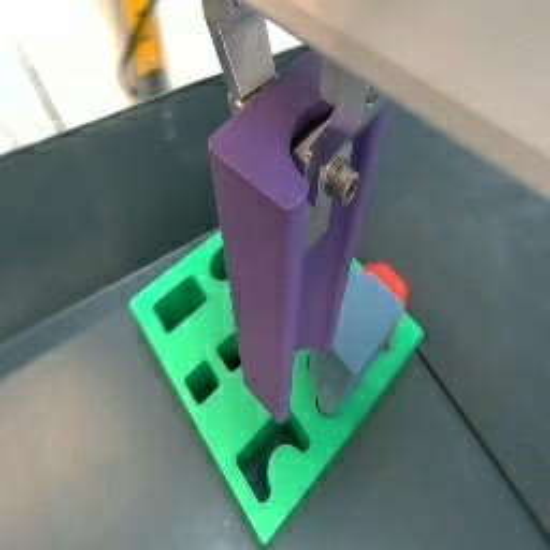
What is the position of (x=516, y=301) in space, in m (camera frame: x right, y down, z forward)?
(0.257, 0.021, 0.344)

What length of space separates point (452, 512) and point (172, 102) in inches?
17.45

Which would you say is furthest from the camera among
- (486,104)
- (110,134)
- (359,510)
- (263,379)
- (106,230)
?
(106,230)

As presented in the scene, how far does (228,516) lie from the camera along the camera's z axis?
32.1cm

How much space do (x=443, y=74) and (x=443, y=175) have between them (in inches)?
14.92

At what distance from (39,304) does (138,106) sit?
0.212m

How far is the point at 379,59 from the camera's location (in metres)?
0.071

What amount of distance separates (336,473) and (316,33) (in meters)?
0.333

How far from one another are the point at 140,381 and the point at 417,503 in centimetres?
30.8

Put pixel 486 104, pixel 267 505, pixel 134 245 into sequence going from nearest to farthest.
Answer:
1. pixel 486 104
2. pixel 267 505
3. pixel 134 245

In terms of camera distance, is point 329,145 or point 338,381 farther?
point 338,381

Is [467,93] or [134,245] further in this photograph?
[134,245]

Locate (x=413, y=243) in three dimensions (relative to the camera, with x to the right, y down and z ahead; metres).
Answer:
(0.179, -0.029, 0.413)

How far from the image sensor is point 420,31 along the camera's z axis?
0.064m

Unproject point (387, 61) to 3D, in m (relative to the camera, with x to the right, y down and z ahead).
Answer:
(0.025, -0.034, 0.070)

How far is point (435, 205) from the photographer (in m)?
0.399

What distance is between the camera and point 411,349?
35.5 cm

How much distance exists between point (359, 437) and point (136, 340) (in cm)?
27.0

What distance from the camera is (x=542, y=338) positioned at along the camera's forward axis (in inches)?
12.97

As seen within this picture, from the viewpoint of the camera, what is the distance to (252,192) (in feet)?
0.379

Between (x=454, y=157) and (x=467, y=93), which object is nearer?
(x=467, y=93)

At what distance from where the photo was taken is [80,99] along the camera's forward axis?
1.443ft

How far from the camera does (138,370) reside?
0.383 meters
